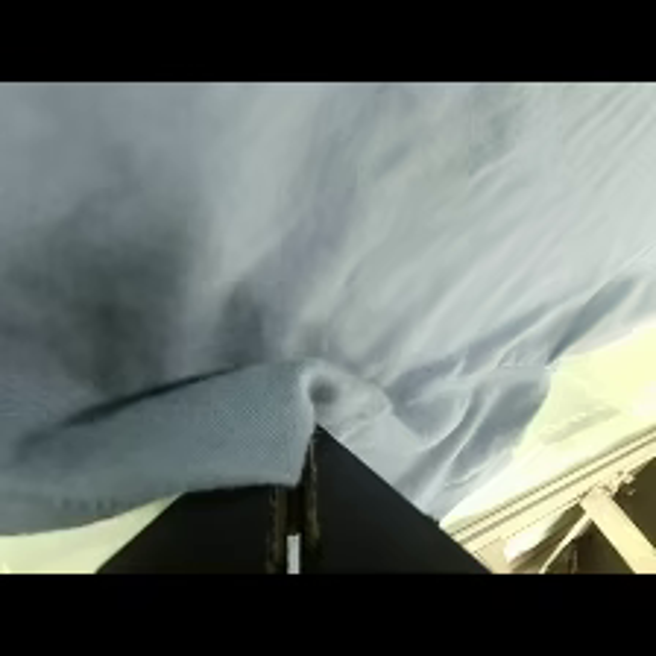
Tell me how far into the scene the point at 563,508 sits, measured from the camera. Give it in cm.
I'd estimate 50.1 cm.

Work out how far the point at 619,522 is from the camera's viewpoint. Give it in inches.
Looks like 19.3 in.

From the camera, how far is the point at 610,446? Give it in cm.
Estimated at 51.6 cm.

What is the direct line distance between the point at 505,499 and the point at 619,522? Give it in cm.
Straight line: 12.1 cm.

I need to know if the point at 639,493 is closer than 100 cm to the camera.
yes

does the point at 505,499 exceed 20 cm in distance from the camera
yes

